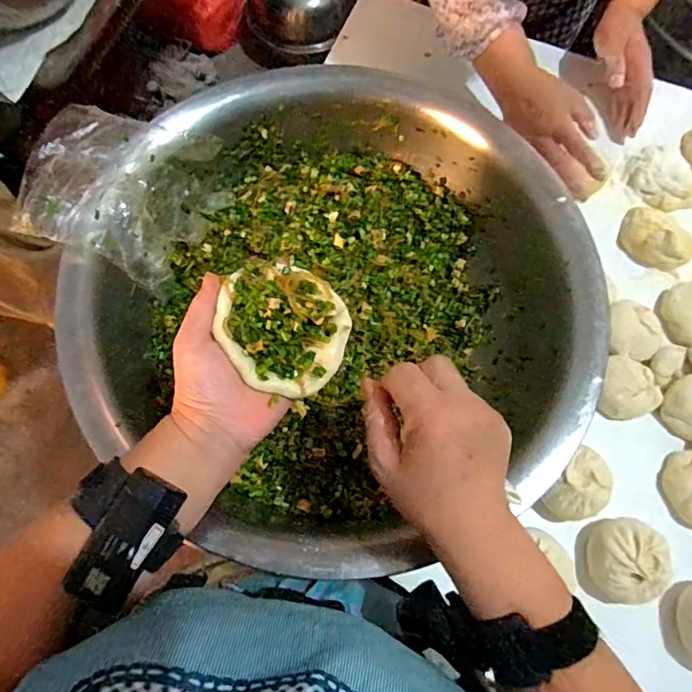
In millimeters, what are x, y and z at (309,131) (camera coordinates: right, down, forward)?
(-41, -237, 535)

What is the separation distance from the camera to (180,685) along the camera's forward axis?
0.217 meters

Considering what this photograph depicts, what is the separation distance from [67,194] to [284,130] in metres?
0.237

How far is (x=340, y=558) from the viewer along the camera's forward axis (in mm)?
360

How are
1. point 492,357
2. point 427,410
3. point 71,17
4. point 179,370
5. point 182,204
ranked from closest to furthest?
point 427,410, point 179,370, point 182,204, point 492,357, point 71,17

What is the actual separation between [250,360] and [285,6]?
5.028 feet

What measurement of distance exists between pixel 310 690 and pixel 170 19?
1630 mm

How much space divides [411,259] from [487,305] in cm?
10.1

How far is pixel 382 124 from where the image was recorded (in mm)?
520

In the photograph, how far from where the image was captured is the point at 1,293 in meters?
0.912

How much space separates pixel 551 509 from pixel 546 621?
0.244m

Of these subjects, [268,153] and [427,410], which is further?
[268,153]

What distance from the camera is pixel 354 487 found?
0.426 metres

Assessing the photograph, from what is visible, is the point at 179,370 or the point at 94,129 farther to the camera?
the point at 94,129

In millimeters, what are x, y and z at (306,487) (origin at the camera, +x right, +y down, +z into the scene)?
(-35, 124, 430)

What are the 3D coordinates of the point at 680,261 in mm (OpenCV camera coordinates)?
(399, -102, 600)

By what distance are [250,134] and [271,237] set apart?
0.121 meters

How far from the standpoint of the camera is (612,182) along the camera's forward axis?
0.656 metres

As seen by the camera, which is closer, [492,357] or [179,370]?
[179,370]

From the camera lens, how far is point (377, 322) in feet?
1.577

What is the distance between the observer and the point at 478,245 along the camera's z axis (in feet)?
1.831

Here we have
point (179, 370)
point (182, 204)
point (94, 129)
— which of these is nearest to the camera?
point (179, 370)

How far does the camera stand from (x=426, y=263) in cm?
53.9
